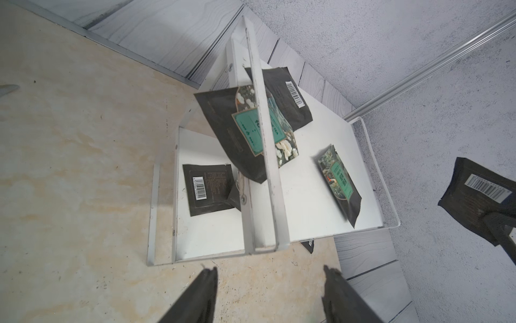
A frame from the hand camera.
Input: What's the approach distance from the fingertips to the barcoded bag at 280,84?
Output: 17.7cm.
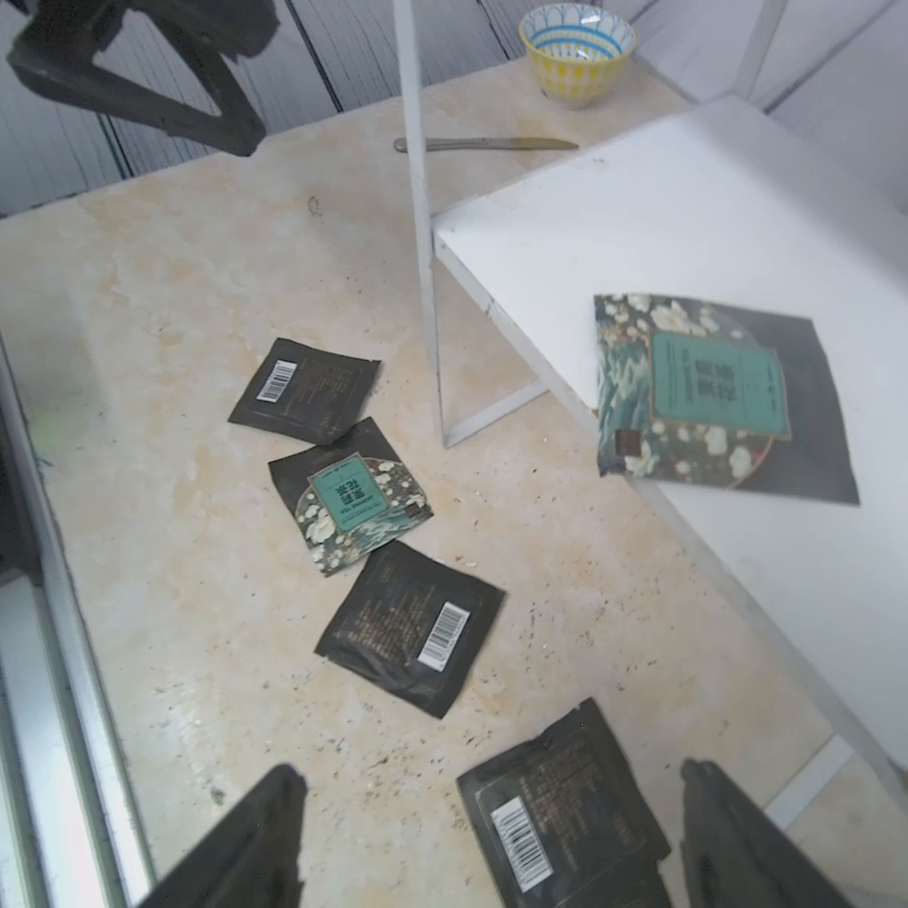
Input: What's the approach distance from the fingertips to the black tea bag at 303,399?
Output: 29.0cm.
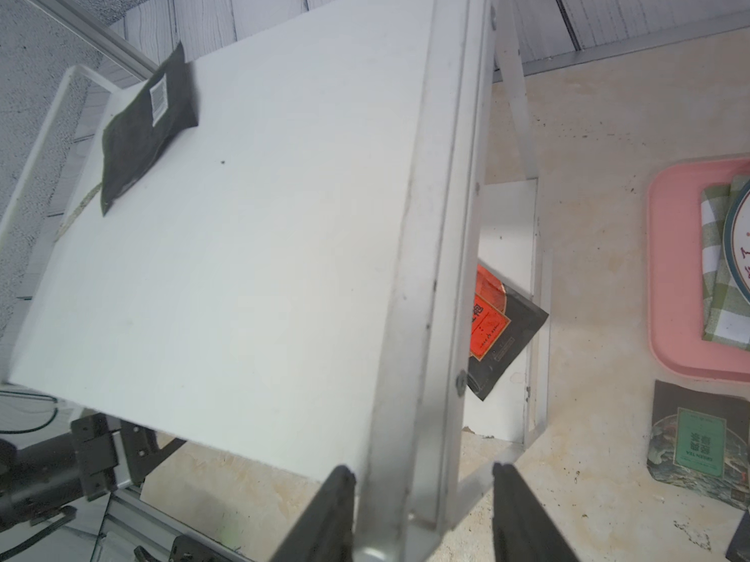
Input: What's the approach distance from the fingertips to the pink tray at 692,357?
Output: 21.0cm.
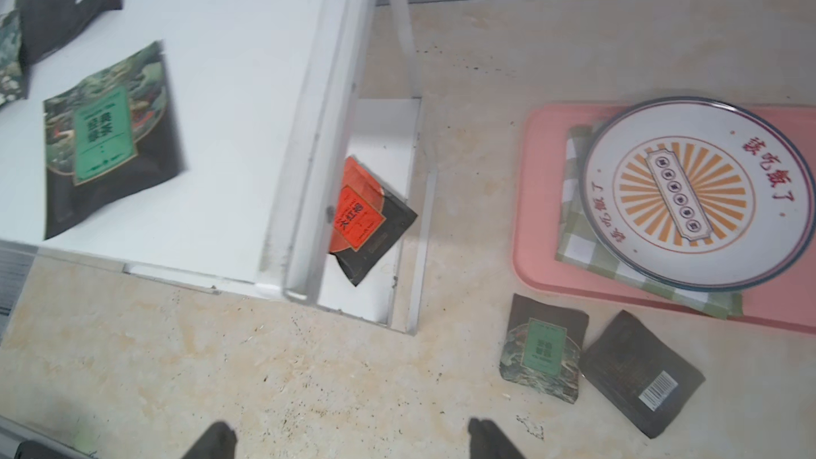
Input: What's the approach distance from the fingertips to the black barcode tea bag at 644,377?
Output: 20.9cm.
